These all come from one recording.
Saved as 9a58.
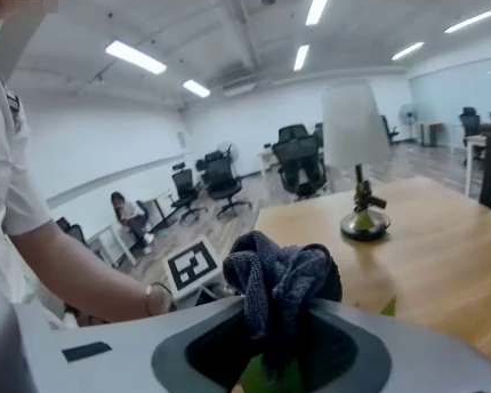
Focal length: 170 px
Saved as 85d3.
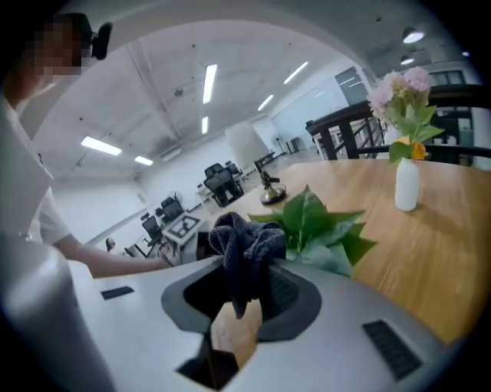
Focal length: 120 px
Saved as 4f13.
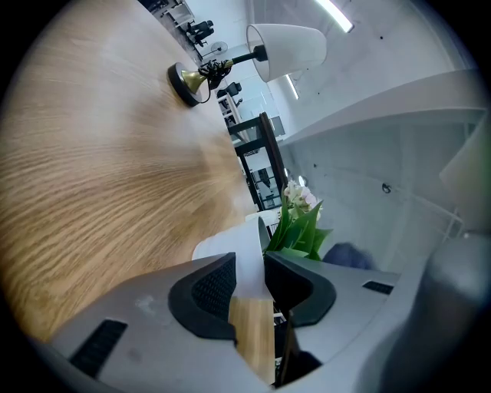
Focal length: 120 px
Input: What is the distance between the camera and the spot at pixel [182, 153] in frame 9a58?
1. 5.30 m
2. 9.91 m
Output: 1
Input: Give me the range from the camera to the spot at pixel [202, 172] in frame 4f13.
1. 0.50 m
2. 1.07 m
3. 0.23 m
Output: 3
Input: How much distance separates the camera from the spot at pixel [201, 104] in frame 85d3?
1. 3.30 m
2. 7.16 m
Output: 1
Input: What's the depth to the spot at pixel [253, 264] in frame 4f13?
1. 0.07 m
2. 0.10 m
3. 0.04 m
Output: 2
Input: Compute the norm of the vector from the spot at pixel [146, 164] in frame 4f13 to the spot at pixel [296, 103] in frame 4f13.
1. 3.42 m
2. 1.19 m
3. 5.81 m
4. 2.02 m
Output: 3
